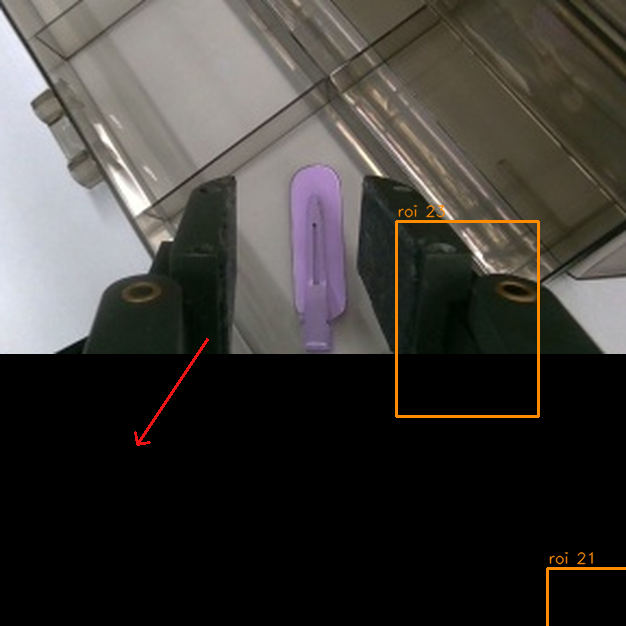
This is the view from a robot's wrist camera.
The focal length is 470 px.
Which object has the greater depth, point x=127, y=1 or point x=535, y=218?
point x=127, y=1
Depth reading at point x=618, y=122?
about 14.6 cm
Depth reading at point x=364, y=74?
about 15.1 cm
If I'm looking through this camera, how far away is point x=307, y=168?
about 14.3 cm
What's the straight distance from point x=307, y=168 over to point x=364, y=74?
about 3.5 cm
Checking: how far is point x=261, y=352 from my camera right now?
about 13.5 cm
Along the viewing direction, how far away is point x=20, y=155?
about 15.4 cm
